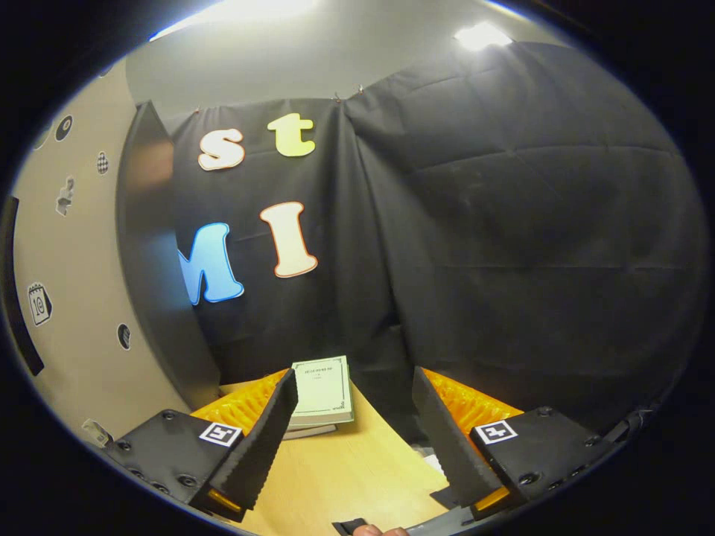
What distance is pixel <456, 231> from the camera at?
67.0 cm
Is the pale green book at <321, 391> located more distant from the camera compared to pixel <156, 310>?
yes
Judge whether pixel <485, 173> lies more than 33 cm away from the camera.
yes
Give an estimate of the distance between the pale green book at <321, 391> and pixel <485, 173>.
76.4 cm
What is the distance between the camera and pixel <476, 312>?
64.2 cm
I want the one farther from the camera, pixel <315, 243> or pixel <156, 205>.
pixel <315, 243>
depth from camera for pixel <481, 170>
55.3 cm
